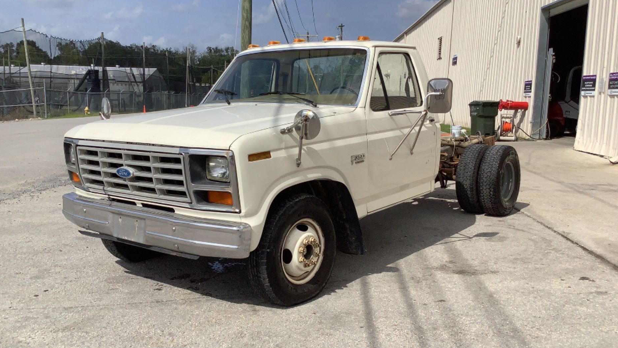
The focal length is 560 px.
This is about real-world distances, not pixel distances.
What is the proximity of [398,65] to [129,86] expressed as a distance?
36278mm

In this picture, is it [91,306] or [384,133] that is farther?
[384,133]

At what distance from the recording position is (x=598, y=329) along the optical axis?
379 centimetres

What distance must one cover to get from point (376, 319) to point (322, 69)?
2333 millimetres

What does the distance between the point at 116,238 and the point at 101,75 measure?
3768cm

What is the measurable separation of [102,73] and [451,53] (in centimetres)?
2406

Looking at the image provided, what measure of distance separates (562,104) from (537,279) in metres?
13.8

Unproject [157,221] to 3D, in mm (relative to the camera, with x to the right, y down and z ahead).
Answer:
(-1045, 328, 3869)

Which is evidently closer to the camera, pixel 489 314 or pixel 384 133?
pixel 489 314

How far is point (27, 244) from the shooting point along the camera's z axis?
585cm

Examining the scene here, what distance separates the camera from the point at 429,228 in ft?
21.4

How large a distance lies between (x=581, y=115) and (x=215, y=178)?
37.0 feet

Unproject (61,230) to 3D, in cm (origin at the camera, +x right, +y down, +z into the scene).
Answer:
(-283, 64, 644)

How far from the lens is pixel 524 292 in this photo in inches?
176

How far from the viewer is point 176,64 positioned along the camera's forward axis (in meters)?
43.9

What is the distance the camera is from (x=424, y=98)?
5.60m

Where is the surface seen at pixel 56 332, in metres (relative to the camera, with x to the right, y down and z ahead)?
(-1.70, 1.07, 3.78)

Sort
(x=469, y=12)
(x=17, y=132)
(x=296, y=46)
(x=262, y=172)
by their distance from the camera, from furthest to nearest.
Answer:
(x=469, y=12), (x=17, y=132), (x=296, y=46), (x=262, y=172)

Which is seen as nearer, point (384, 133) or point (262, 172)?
point (262, 172)

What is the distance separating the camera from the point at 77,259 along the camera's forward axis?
5.38m

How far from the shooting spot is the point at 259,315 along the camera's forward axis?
160 inches

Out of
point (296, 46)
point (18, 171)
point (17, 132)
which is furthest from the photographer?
point (17, 132)

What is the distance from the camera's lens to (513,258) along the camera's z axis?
17.6 feet
